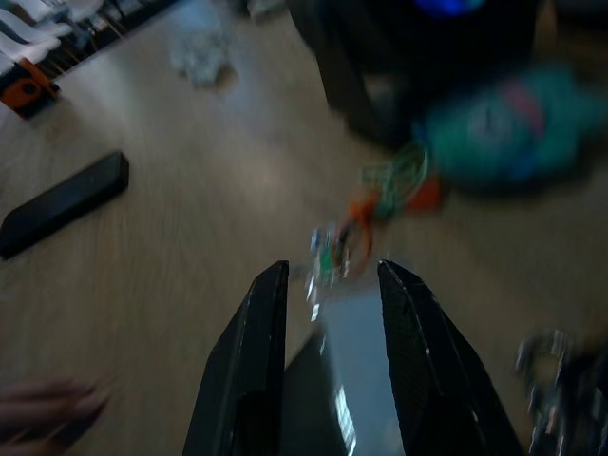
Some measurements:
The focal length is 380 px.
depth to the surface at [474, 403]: 6.4 centimetres.
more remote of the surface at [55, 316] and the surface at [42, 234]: The surface at [42, 234].
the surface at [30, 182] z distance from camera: 49.2 centimetres.
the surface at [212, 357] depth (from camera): 7.6 centimetres.
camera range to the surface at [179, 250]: 29.3 centimetres.
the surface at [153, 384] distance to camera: 22.3 centimetres.
